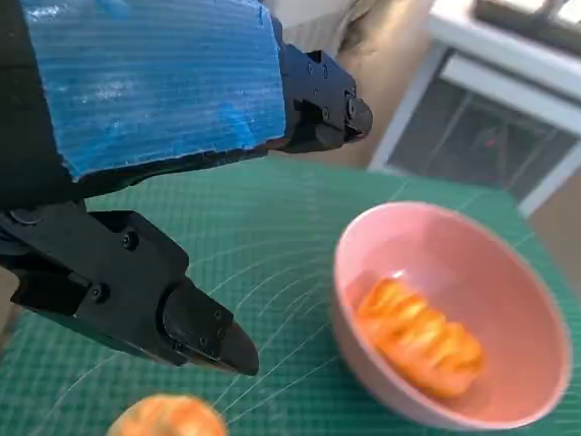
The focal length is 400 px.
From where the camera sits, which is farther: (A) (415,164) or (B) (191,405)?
(A) (415,164)

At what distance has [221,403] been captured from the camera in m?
0.313

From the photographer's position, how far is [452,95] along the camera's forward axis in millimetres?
1169

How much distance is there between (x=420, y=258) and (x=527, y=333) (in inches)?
4.44

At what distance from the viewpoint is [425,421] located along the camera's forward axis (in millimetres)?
273

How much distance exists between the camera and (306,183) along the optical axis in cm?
51.2

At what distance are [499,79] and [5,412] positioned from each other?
1122 mm

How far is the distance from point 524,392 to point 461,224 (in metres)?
0.155

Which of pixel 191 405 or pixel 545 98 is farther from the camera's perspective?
pixel 545 98

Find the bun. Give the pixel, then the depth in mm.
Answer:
(166, 428), 253 mm

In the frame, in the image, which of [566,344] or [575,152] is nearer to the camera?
[566,344]

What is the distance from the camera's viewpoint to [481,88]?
40.20 inches

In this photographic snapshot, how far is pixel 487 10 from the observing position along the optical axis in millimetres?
1005

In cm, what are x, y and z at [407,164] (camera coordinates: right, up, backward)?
(41.6, 19.1, -140.9)

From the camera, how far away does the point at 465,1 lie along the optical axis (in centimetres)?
103.5

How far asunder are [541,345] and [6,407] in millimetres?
399

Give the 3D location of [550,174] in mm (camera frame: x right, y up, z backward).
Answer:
(836, 141, -1272)

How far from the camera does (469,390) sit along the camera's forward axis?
13.01 inches
